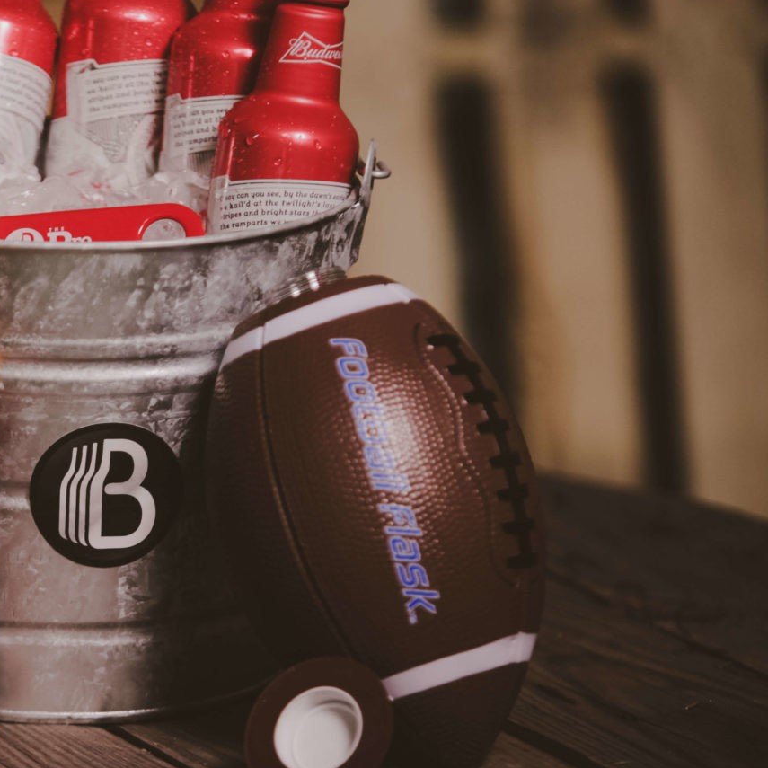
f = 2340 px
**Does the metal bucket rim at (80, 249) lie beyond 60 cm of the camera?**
yes

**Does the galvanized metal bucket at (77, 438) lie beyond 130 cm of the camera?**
no

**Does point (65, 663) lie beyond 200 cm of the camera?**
no

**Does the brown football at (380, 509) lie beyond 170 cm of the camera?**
no

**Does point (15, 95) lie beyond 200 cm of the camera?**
no

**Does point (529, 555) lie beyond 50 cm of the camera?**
yes

